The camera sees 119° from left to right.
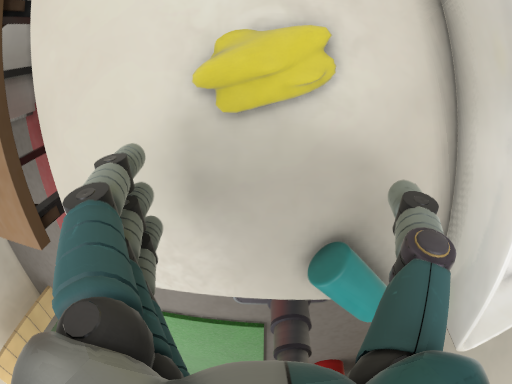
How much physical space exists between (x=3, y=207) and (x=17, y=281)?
3.00 meters

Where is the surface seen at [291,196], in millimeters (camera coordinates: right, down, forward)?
(41, 5, 286)

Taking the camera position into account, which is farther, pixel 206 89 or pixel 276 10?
pixel 206 89

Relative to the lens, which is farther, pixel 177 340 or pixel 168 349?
pixel 177 340

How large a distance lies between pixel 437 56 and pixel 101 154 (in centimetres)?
42.8

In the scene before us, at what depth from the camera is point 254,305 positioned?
1.70 meters

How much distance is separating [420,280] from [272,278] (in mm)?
279

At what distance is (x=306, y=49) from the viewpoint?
195 millimetres

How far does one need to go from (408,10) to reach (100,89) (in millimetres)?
363

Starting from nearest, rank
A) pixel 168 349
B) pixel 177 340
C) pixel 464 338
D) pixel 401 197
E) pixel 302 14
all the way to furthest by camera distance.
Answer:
pixel 168 349 → pixel 401 197 → pixel 302 14 → pixel 464 338 → pixel 177 340

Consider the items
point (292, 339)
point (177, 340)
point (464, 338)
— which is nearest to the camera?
point (464, 338)

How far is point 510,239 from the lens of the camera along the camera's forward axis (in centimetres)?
14.9

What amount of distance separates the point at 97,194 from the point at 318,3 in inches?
9.73

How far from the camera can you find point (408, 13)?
0.580 feet

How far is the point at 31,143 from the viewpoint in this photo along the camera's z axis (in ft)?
4.00

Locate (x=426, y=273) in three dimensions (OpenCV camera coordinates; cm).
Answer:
(8.1, 3.9, 9.4)

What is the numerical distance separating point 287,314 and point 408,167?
26.85 inches

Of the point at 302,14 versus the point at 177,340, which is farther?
the point at 177,340

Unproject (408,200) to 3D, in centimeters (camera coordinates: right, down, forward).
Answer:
(11.2, 0.6, 15.7)

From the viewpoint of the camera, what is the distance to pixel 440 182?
0.850 feet

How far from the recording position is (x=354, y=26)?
194mm

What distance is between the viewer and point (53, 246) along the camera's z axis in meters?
1.70

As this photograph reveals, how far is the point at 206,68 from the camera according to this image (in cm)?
20.9
